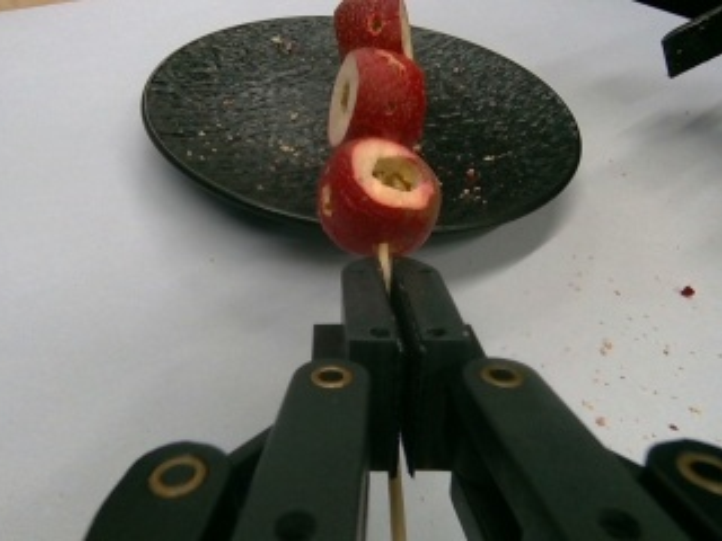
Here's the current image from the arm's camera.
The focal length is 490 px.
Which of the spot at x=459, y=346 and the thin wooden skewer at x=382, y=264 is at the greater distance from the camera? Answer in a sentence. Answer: Depth comparison of the spot at x=459, y=346 and the thin wooden skewer at x=382, y=264: the farther is the thin wooden skewer at x=382, y=264.
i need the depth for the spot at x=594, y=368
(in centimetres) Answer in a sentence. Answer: From the viewpoint of this photo, the spot at x=594, y=368 is 17.0 cm away.
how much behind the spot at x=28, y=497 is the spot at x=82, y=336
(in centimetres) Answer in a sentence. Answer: Measured from the camera, the spot at x=82, y=336 sits behind the spot at x=28, y=497 by 3.4 cm.
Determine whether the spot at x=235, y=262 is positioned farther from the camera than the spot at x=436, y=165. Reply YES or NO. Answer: NO
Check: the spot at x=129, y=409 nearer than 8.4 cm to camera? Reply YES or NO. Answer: NO
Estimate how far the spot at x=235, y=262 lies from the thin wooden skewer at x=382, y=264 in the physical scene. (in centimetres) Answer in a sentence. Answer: distance from the thin wooden skewer at x=382, y=264 to the spot at x=235, y=262 is roughly 9.8 cm
